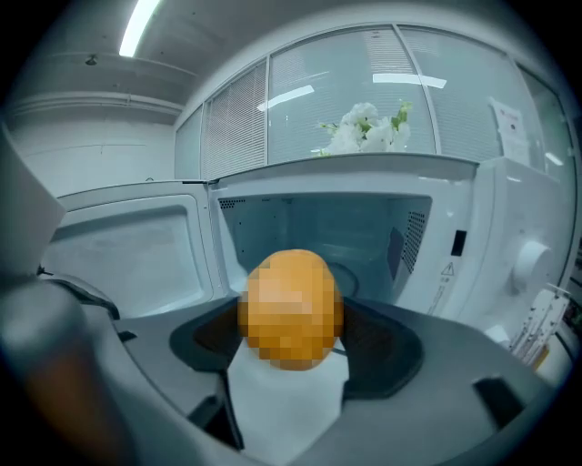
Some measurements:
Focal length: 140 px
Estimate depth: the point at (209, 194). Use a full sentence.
The distance from the camera to the point at (209, 194) is 8.2 inches.
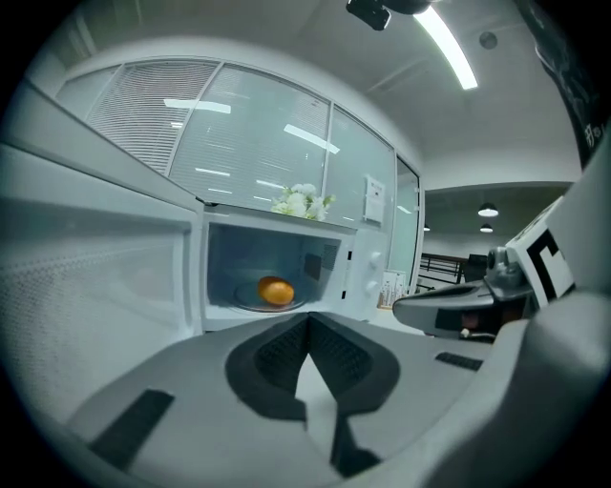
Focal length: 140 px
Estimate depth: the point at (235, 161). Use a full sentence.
The distance from the camera to the point at (235, 161) is 31.2 inches.
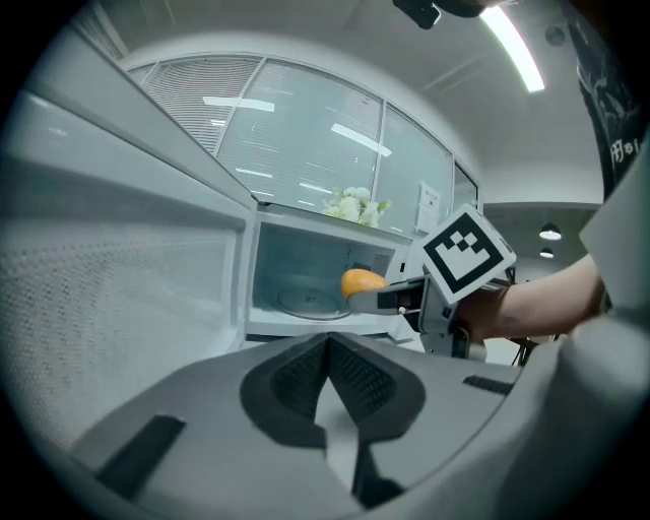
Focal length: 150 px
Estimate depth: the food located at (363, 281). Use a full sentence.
The distance from the camera to the food located at (363, 281) is 8.7 inches.
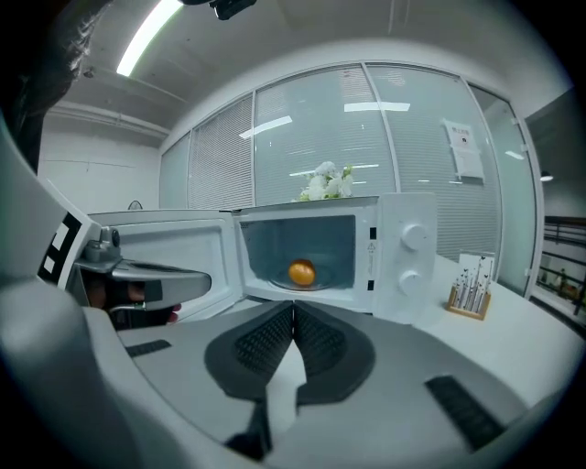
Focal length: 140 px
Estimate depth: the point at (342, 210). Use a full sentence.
The distance from the camera to the point at (342, 210) is 9.9 inches.
